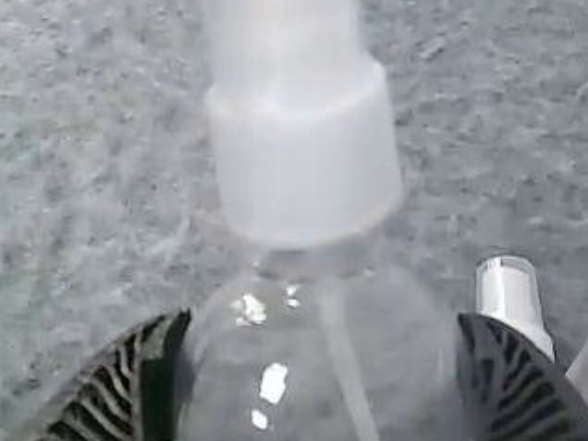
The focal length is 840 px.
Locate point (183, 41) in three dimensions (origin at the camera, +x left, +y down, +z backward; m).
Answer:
(0.041, -0.067, -0.313)

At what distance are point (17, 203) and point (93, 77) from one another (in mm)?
57

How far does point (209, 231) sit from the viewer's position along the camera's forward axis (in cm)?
26.1

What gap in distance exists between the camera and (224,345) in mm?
118

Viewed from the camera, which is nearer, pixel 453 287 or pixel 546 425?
pixel 546 425

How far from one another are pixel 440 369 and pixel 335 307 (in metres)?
0.018

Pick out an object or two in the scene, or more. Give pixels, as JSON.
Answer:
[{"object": "clear plastic bottle", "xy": [306, 421]}]

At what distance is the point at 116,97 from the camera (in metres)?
0.299

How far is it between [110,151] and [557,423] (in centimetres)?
21.2

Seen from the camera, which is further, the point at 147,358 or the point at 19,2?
the point at 19,2

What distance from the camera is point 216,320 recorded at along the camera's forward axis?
12.0 centimetres

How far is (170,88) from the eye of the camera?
298mm

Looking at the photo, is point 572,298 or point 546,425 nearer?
point 546,425

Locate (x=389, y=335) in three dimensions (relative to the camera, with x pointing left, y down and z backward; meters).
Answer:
(-0.013, 0.016, -0.113)

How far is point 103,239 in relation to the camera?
10.41 inches

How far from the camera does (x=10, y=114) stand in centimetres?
30.0

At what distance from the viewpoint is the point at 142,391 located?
0.359 feet

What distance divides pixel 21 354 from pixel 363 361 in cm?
15.9
